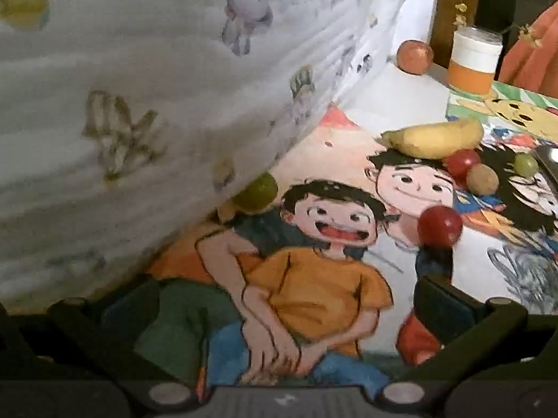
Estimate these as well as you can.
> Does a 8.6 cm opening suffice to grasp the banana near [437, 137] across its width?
Yes
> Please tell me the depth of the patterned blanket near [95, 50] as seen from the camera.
9.9 cm, roughly.
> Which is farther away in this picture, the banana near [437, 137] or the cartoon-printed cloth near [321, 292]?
The banana sits farther back.
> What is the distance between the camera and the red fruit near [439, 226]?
Maybe 23.8 cm.
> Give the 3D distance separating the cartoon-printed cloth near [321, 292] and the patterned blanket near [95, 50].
Somewhere around 16.0 cm.
